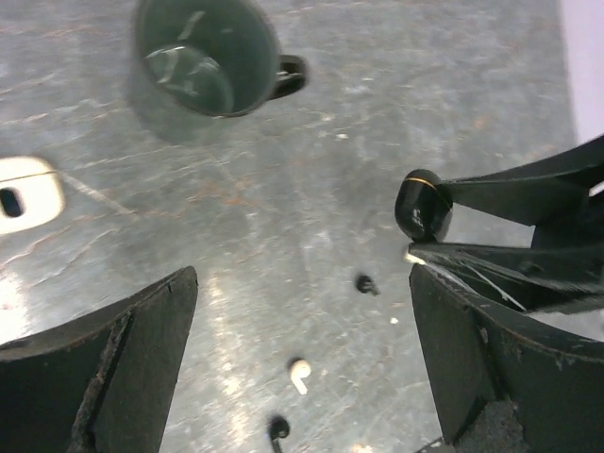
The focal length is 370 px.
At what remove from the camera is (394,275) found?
40.2 cm

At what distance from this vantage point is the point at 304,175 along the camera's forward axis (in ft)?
1.16

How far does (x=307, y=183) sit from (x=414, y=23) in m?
0.26

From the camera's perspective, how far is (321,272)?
35.6cm

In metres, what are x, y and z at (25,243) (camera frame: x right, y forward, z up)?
(-0.188, 0.243, -0.010)

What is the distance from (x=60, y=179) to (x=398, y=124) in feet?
1.08

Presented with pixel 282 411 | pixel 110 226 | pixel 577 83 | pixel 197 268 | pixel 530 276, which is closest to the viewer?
pixel 530 276

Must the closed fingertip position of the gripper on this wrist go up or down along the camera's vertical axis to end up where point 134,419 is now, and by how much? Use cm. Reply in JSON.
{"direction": "down", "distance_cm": 3.2}

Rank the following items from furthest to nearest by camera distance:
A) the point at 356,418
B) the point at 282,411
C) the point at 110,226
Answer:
the point at 356,418
the point at 282,411
the point at 110,226

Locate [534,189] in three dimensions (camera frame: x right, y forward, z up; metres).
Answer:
(0.140, 0.226, 0.024)

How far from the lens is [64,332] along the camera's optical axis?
8.2 centimetres

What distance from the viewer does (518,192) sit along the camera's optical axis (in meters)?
0.23

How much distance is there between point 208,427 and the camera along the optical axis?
0.29 m

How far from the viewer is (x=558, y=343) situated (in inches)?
2.98

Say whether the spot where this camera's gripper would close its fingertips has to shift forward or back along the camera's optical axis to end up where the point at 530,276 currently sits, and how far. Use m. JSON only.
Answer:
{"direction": "forward", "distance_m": 0.044}

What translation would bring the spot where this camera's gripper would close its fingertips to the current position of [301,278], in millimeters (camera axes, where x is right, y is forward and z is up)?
(-4, 196, -29)

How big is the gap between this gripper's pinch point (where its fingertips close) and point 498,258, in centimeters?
12.7

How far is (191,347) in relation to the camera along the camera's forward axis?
0.29 m

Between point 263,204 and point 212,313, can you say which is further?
point 263,204

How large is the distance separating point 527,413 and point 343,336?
30.3 cm

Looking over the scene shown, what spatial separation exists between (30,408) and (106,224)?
0.23m

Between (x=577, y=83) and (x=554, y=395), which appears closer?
(x=554, y=395)

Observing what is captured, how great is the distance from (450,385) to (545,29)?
69.8cm

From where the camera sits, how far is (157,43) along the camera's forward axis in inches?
10.75

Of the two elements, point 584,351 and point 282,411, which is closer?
point 584,351

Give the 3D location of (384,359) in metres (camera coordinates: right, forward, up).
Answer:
(0.081, 0.389, -0.138)

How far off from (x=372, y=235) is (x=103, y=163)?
25.5 cm
